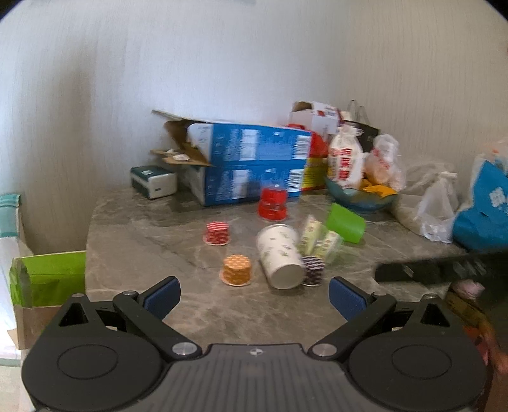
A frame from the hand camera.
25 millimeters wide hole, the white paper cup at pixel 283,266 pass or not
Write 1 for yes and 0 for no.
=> 0
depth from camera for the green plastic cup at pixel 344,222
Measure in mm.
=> 462 millimeters
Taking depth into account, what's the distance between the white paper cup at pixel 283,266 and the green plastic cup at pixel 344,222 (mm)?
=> 218 millimeters
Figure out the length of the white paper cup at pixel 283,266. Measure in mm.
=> 100 millimeters
